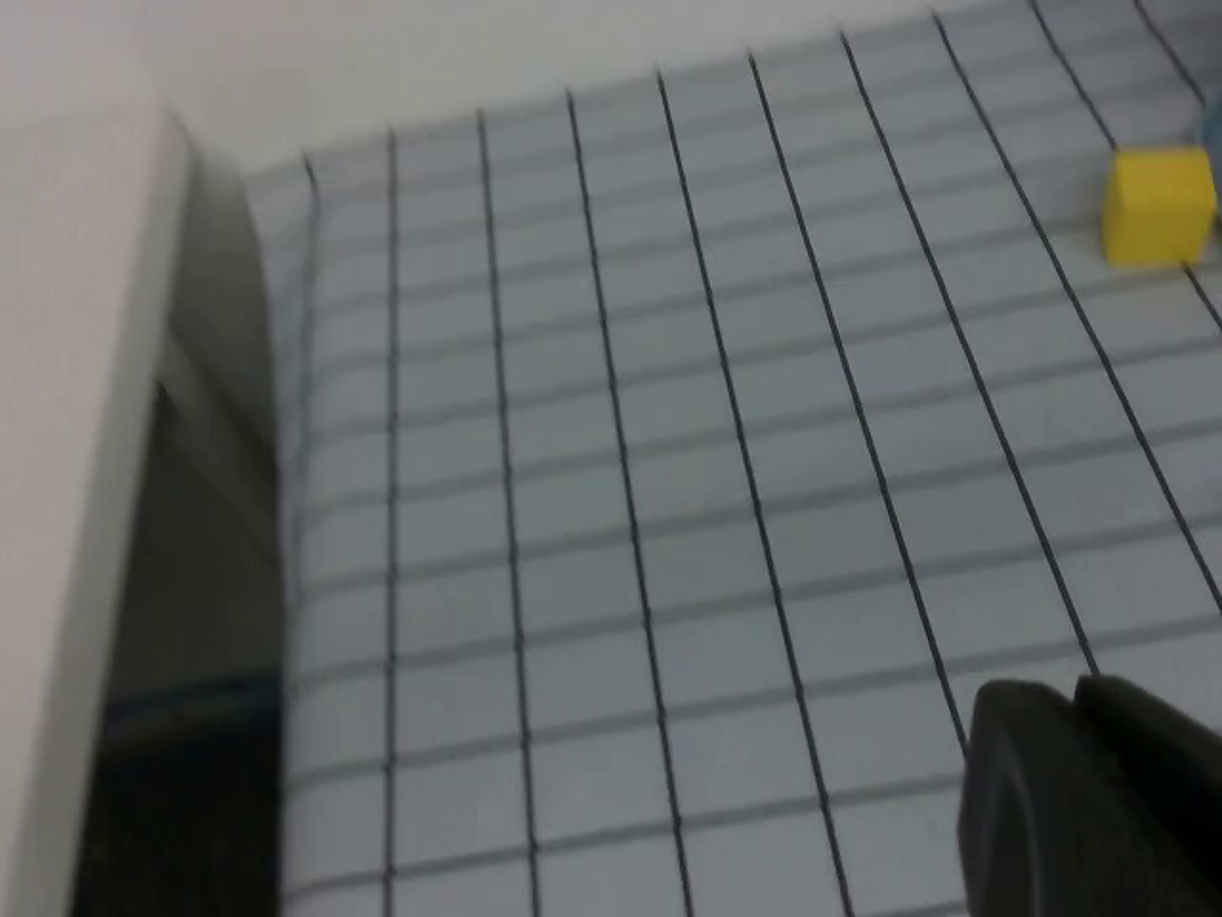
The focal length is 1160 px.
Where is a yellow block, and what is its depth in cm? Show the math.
Position in the image: (1161, 205)
Opposite edges: (1158, 148), (1158, 266)
Apparent size = 266 - 148 = 118 px
Real size ≈ 5.1 cm
Depth = focal length · real size / apparent size = 1160 · 5.1 / 118 = 50.1 cm
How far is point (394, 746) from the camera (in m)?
0.422
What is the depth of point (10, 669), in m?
0.404
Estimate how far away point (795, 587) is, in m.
0.441
